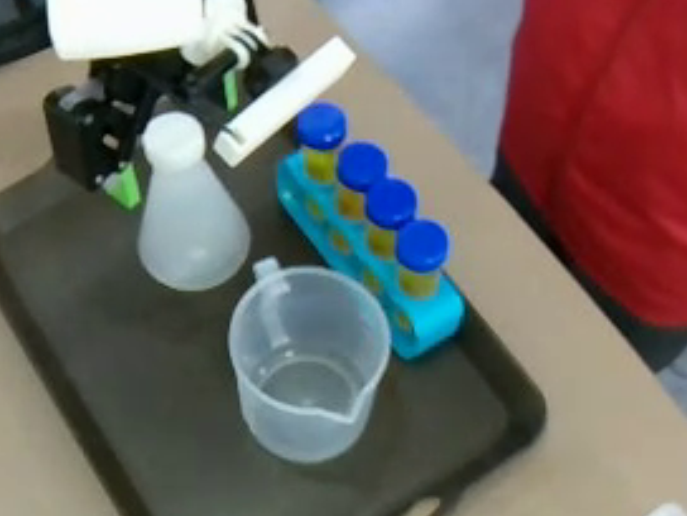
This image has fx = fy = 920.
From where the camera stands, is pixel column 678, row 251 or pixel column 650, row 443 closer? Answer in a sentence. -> Of pixel column 650, row 443 and pixel column 678, row 251, the one nearer the lens is pixel column 650, row 443.
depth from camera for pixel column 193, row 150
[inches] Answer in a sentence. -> Pixel column 193, row 150 has a depth from the camera of 22.8in.
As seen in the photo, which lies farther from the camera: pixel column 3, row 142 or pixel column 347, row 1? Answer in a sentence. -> Of pixel column 3, row 142 and pixel column 347, row 1, the one sitting further away is pixel column 347, row 1.
